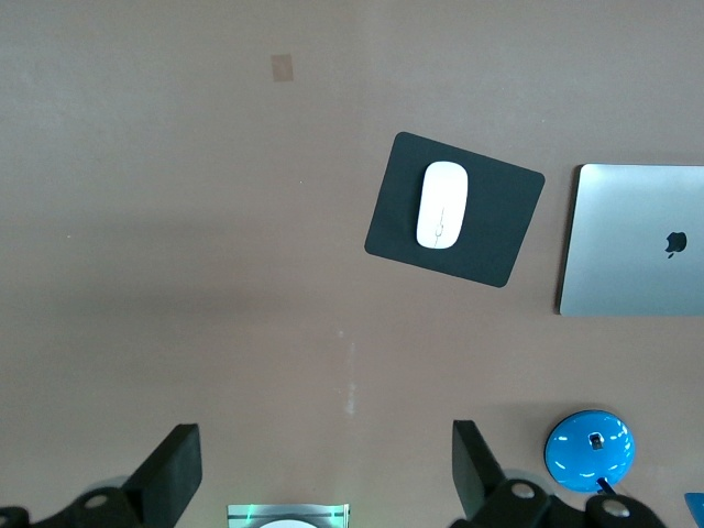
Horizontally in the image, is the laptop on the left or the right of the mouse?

Right.

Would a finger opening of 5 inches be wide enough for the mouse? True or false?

True.

